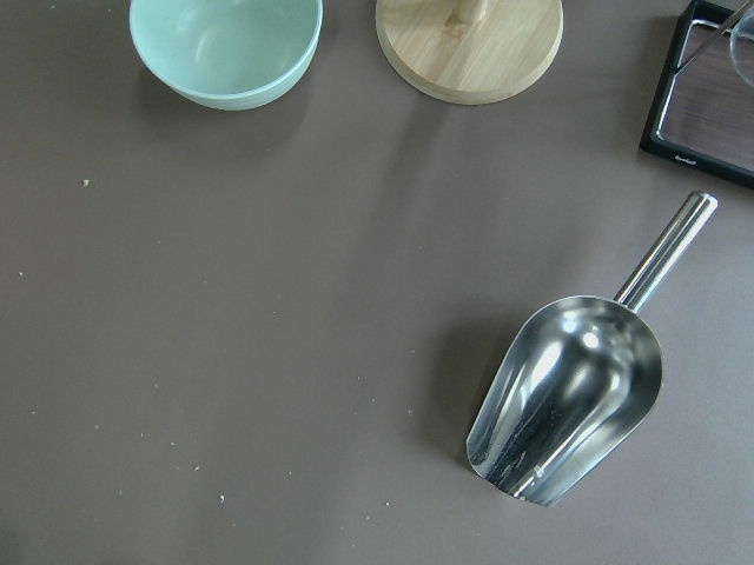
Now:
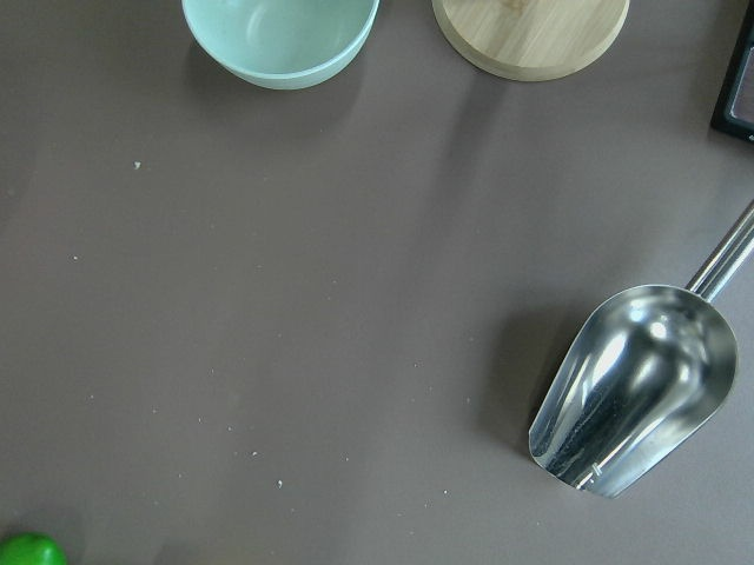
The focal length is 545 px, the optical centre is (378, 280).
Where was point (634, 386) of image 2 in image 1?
[568, 395]
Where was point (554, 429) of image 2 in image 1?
[492, 438]
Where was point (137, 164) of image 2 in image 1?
[85, 182]
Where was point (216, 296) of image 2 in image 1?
[161, 310]
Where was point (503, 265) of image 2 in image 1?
[444, 279]
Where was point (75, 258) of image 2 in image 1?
[21, 274]
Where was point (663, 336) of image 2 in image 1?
[595, 346]
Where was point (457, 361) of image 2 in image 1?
[399, 374]
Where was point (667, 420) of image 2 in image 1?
[600, 428]
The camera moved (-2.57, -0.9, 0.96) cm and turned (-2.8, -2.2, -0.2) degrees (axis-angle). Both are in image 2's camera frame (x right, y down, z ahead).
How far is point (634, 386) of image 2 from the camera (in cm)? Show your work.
In image 1: (568, 395)
Lens distortion: small
Without the rotation = (568, 395) rotated by (2.8, 2.2, 0.2) degrees = (590, 370)
Parallax in x = 590 − 634 = -44 px
Pixels from centre = 590 − 378 = 212 px
Depth = (focal length × move right − pixels from centre × move ahead) / parallax = (545 × (-2.57) − 212 × 0.96) / (-44) = (-1400.65 − 203.52) / (-44) = -1604.17 / (-44) = 36.5 cm
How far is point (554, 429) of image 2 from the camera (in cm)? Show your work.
In image 1: (492, 438)
Lens distortion: small
Without the rotation = (492, 438) rotated by (2.8, 2.2, 0.2) degrees = (512, 411)
Parallax in x = 512 − 554 = -42 px
Pixels from centre = 512 − 378 = 134 px
Depth = (focal length × move right − pixels from centre × move ahead) / parallax = (545 × (-2.57) − 134 × 0.96) / (-42) = (-1400.65 − 128.64) / (-42) = -1529.29 / (-42) = 36.4 cm
